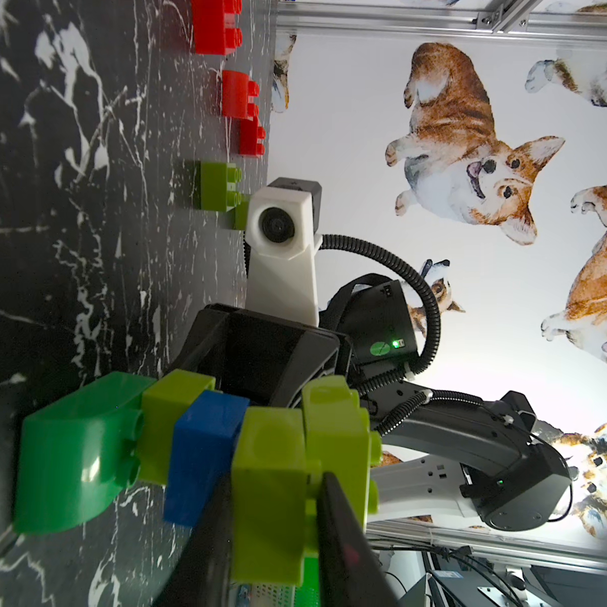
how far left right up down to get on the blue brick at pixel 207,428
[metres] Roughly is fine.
Left 0.02 m, up 0.01 m
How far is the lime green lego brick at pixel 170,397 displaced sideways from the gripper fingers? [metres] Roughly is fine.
Left 0.04 m
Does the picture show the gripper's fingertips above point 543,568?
Yes
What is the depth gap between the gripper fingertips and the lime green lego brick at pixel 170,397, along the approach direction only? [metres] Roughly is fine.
Roughly 0.03 m
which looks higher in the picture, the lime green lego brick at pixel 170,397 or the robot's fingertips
The lime green lego brick at pixel 170,397
